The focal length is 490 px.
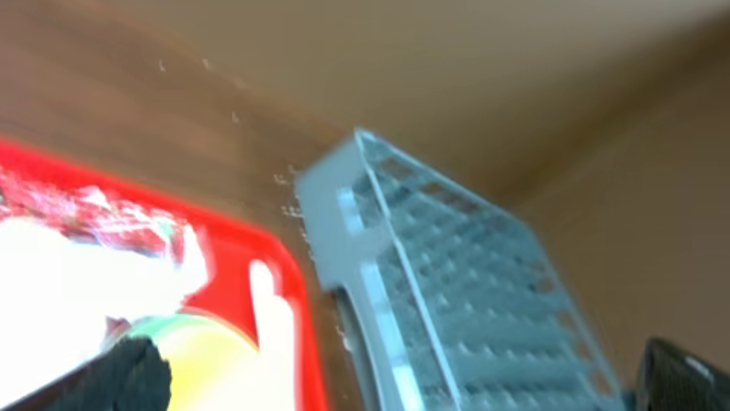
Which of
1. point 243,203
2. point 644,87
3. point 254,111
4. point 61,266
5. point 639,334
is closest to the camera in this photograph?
point 61,266

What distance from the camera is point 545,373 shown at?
67.5cm

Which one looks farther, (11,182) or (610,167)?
(610,167)

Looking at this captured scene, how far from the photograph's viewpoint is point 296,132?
0.678 meters

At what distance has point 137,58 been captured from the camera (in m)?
0.526

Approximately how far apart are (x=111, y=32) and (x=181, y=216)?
0.236 m

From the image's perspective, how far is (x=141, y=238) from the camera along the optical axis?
1.243 ft

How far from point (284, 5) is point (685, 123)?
717mm

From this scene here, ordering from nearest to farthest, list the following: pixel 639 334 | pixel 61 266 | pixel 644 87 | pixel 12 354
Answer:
pixel 12 354, pixel 61 266, pixel 639 334, pixel 644 87

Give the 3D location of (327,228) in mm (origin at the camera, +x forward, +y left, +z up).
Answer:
(542, 40, -24)

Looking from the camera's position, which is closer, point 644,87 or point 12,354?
point 12,354

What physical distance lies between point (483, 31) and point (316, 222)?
38.0cm

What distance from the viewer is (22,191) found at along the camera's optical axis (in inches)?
13.52

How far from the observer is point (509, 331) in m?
0.595

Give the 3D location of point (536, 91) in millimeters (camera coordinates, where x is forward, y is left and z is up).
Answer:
(825, -297, 197)

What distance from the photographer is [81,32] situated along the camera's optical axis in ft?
1.593

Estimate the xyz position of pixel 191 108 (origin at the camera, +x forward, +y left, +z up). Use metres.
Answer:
(0.541, 0.185, 0.105)

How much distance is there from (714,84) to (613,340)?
1.598 ft

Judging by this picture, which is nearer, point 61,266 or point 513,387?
point 61,266

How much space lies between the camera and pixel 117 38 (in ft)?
1.704

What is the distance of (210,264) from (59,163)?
13.3 cm

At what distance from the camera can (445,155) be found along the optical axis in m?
0.899

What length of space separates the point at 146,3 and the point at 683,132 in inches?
33.89
